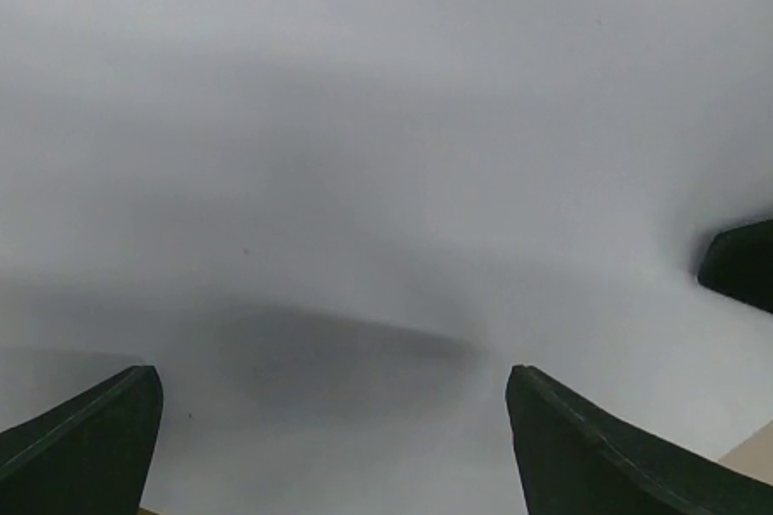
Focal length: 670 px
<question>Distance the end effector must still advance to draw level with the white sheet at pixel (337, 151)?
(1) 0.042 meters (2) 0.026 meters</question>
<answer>(1)</answer>
